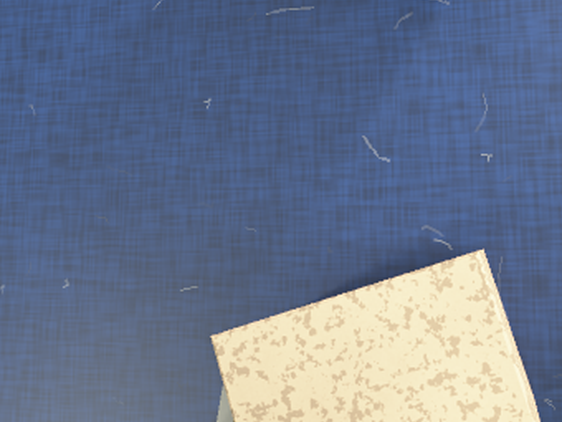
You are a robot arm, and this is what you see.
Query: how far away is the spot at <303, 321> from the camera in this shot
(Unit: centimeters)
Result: 18.1 cm.
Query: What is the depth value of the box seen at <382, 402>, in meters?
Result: 0.175 m.
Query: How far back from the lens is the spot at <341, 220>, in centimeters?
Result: 26.9 cm.
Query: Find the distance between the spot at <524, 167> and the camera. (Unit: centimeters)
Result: 25.2 cm.
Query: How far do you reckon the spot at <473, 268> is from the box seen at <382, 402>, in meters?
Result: 0.038 m.
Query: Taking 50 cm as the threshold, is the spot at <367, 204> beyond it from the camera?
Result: No.
